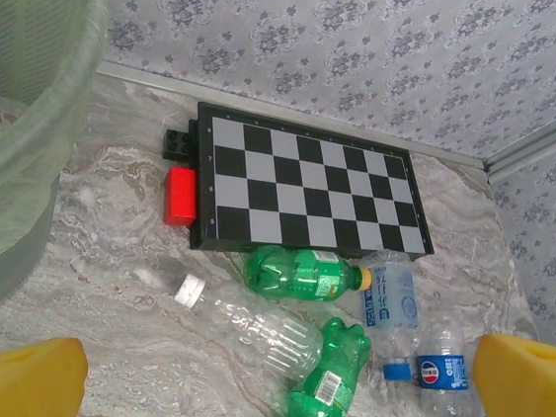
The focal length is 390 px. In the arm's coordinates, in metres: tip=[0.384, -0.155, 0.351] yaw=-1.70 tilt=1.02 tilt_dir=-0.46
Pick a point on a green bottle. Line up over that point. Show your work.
Green bottle: pixel (319, 402)
Going straight down, the gripper lands at: (109, 400)
Offset right in the picture ≈ 0.193 m
Offset up in the picture ≈ 0.001 m
Picture right, in the arm's axes = (cos(yaw), sin(yaw)) = (cos(-1.70), sin(-1.70)) = (-0.129, -0.992)
Picture up, in the arm's axes = (-sin(yaw), cos(yaw)) = (0.992, -0.129)
Move = offset right × picture right + offset up × picture up = 0.193 × (-0.129, -0.992) + 0.001 × (0.992, -0.129) = (-0.024, -0.192) m
Goal = tip + move = (0.384, -0.155) + (-0.024, -0.192) = (0.360, -0.347) m
Distance to move = √((-0.024)² + (-0.192)²) = 0.193 m
Already lined up (within 0.02 m)? 0.193 ≥ 0.02, so no
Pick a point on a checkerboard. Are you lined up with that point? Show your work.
Checkerboard: pixel (283, 183)
Going straight down, the gripper lands at: (109, 400)
Offset right in the picture ≈ 0.157 m
Offset up in the picture ≈ 0.251 m
Picture right, in the arm's axes = (cos(yaw), sin(yaw)) = (cos(-1.70), sin(-1.70)) = (-0.129, -0.992)
Picture up, in the arm's axes = (-sin(yaw), cos(yaw)) = (0.992, -0.129)
Move = offset right × picture right + offset up × picture up = 0.157 × (-0.129, -0.992) + 0.251 × (0.992, -0.129) = (0.229, -0.188) m
Goal = tip + move = (0.384, -0.155) + (0.229, -0.188) = (0.613, -0.343) m
Distance to move = √(0.229² + (-0.188)²) = 0.296 m
Lined up (within 0.02 m)? 0.296 ≥ 0.02, so no
